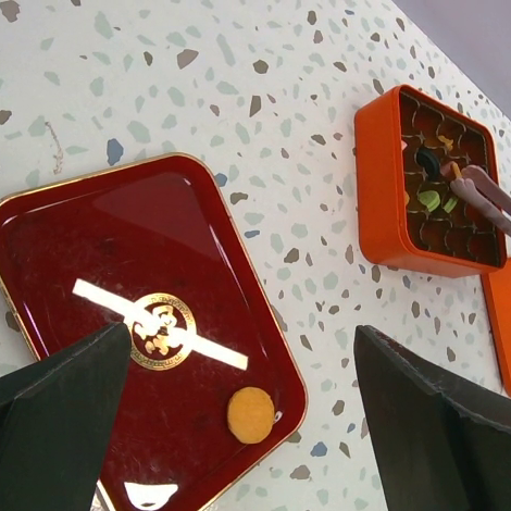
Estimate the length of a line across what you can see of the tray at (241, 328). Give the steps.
Actual size ≈ 24.0 cm
Edges: (80, 177), (228, 487)
Apparent size = sqrt((228 - 80)^2 + (487 - 177)^2) = 344 px
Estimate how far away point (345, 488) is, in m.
0.380
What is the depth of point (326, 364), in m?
0.393
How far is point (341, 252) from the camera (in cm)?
42.9
